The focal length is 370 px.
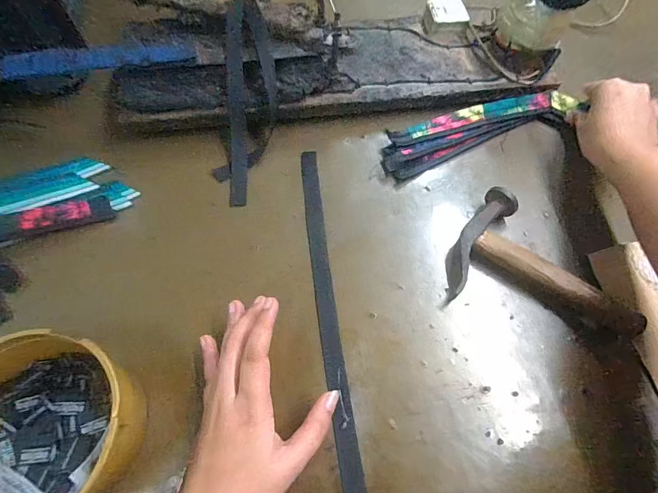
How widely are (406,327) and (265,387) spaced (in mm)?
135

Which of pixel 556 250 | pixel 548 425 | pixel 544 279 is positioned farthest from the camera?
pixel 556 250

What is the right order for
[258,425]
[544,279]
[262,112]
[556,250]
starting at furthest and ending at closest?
[262,112] → [556,250] → [544,279] → [258,425]

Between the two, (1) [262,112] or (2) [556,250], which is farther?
(1) [262,112]

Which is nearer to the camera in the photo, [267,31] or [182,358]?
[182,358]

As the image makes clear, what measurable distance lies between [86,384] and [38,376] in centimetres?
3.6

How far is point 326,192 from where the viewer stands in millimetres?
394

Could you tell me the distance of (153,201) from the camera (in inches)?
15.57

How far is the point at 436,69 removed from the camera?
445 millimetres

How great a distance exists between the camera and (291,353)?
1.037 feet

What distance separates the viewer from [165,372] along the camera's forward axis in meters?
0.314

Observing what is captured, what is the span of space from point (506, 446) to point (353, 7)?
0.611 metres

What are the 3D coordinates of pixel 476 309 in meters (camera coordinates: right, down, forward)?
(0.138, 0.059, 0.336)

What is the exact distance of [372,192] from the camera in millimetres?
395

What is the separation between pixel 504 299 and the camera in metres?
0.336

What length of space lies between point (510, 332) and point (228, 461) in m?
0.252

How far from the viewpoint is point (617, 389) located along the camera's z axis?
0.303m

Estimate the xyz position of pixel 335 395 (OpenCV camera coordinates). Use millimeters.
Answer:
(6, 112, 274)

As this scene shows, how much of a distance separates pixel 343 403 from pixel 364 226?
17.0 centimetres

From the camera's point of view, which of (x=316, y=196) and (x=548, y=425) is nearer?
(x=548, y=425)

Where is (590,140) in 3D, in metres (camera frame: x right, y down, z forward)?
(0.264, -0.107, 0.365)

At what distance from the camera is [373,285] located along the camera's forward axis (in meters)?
0.346
